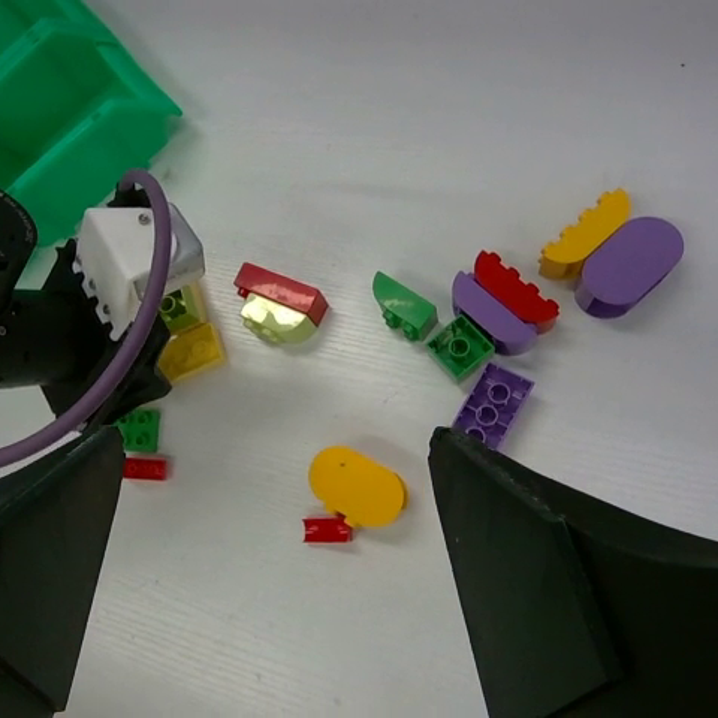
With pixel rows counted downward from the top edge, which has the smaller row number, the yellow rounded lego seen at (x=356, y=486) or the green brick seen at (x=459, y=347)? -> The green brick
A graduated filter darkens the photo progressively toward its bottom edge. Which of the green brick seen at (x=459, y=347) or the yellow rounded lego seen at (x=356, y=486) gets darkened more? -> The yellow rounded lego
